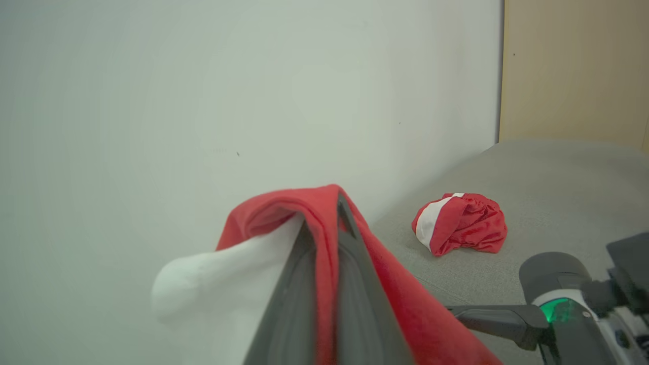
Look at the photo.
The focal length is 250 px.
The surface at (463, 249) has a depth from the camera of 486 mm.
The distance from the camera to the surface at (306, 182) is 651 mm.
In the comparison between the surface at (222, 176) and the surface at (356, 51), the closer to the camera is the surface at (222, 176).
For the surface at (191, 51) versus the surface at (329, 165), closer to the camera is the surface at (191, 51).
